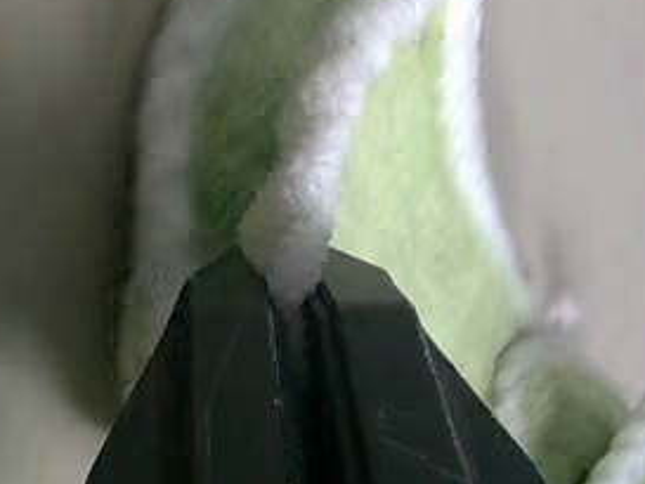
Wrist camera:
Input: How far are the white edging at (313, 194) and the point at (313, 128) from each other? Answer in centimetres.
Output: 0.9 cm
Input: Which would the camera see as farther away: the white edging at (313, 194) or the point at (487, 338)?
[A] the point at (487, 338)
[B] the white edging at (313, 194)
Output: [A] the point at (487, 338)
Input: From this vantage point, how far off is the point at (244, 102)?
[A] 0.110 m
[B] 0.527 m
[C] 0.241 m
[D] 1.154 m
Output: [A] 0.110 m
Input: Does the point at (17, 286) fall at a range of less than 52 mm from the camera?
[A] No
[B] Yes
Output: [A] No
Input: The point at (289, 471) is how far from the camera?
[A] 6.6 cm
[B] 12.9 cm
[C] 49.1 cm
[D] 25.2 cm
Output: [A] 6.6 cm
